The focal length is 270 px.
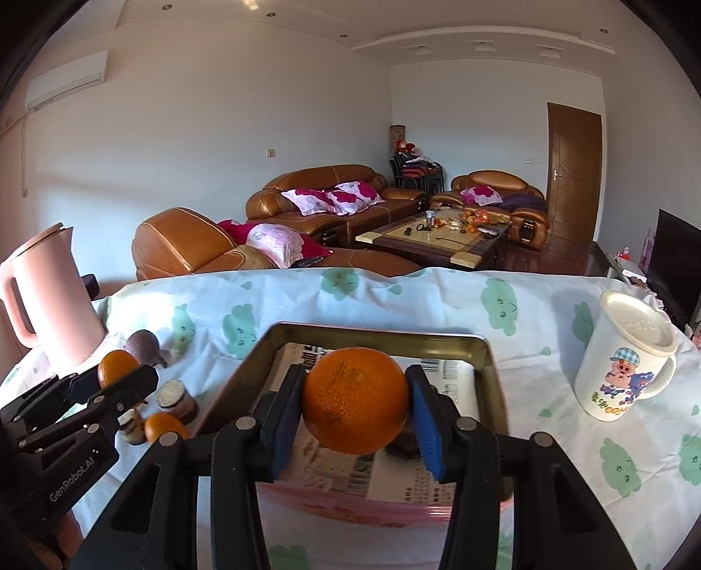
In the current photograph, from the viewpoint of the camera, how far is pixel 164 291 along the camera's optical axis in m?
0.309

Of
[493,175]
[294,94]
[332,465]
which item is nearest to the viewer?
[332,465]

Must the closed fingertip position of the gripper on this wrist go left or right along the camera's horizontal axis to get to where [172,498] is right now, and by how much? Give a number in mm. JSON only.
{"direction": "left", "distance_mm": 45}

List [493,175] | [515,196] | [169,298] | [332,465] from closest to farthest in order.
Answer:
[332,465] → [169,298] → [515,196] → [493,175]

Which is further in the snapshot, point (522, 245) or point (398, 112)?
point (398, 112)

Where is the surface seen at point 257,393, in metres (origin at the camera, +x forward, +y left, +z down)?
(0.225, 0.087, 0.083)

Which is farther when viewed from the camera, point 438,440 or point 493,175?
point 493,175

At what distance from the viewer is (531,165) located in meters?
2.934

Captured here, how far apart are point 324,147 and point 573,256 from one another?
11.486 ft

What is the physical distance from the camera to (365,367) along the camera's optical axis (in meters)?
0.102

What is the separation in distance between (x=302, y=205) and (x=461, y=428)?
240.6 cm

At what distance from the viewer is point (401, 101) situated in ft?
11.707

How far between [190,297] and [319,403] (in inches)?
11.19

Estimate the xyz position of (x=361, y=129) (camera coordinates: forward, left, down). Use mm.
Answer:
(3342, -111, -2515)

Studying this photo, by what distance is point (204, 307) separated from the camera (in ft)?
0.953

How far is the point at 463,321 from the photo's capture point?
25.1 cm

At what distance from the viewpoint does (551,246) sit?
2854 millimetres

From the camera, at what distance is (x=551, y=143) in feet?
8.506

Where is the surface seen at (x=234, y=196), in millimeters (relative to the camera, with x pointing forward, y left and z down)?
(2294, 1161, -1023)

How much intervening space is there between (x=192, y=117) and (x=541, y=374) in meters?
2.739

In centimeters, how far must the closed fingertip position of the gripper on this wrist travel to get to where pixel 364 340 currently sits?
11.9

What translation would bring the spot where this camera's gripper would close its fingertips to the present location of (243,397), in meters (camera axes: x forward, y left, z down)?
(0.072, 0.093, 0.042)

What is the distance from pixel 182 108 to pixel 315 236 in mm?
1750

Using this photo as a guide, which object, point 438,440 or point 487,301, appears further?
point 487,301

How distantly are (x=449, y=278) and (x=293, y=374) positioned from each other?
0.747 ft

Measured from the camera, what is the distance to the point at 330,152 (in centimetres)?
306.5

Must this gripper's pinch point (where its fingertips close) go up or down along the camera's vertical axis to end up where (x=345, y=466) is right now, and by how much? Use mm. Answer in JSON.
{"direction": "down", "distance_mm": 81}
